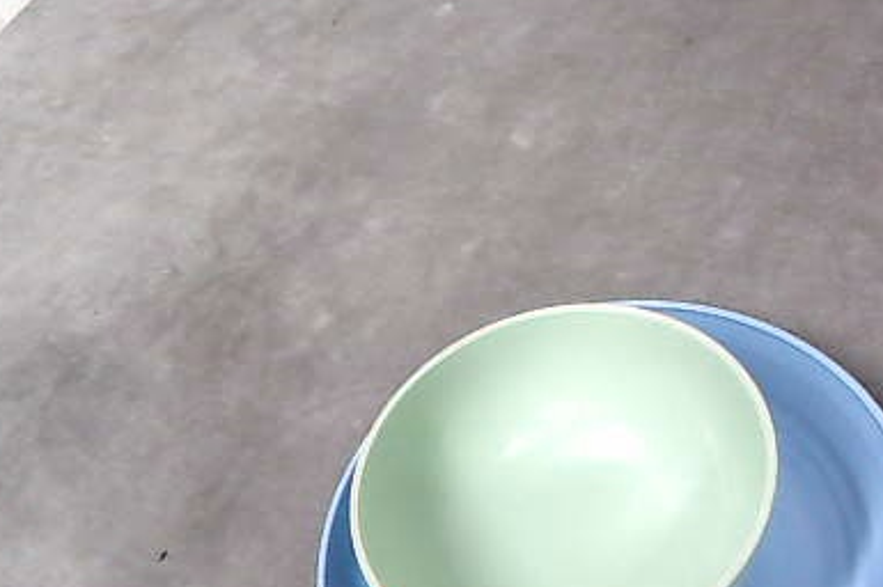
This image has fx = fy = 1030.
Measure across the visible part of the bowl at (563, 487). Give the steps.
True size ≈ 13.3 cm
Opposite edges: (354, 487), (774, 487)
Size in pixels = 774 − 354 = 420 px
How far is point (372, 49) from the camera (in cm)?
61.4
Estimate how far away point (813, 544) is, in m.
0.342
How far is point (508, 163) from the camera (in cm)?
50.9
